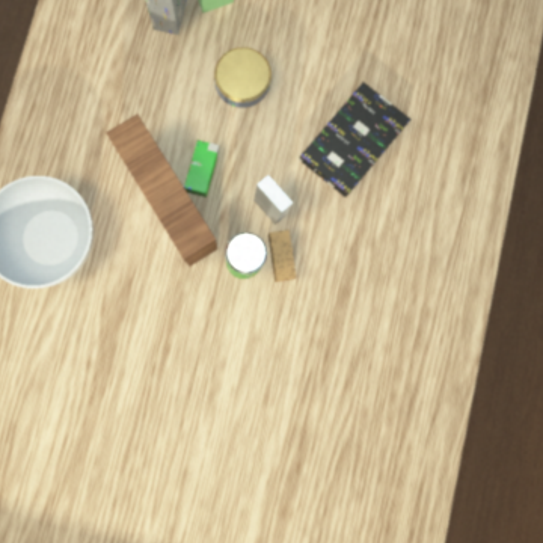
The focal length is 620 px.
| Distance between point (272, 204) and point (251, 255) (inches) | 3 |
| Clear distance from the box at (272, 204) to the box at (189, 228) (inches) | 3 |
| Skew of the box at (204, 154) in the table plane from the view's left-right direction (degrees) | 75 |
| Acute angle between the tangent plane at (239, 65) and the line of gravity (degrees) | 90 |
